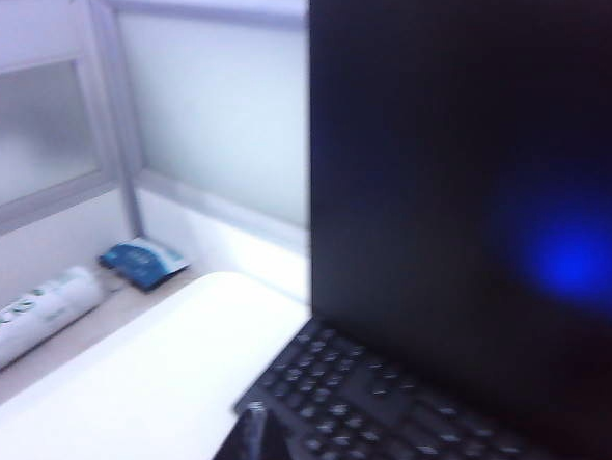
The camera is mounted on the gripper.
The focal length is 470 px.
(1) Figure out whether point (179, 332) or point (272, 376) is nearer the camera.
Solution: point (272, 376)
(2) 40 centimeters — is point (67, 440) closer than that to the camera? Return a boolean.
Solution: false
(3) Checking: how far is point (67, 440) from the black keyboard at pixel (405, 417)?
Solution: 33 centimeters
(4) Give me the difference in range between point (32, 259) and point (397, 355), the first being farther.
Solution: 26 centimeters
